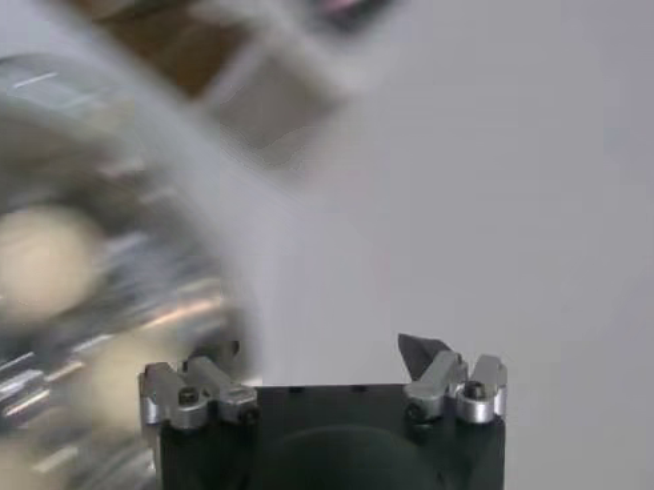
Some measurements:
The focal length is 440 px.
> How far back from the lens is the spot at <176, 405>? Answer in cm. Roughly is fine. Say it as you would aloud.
Fifteen centimetres
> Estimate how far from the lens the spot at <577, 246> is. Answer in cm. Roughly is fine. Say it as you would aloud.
Forty-two centimetres
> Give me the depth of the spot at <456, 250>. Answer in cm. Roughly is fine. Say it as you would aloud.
Fifty-two centimetres
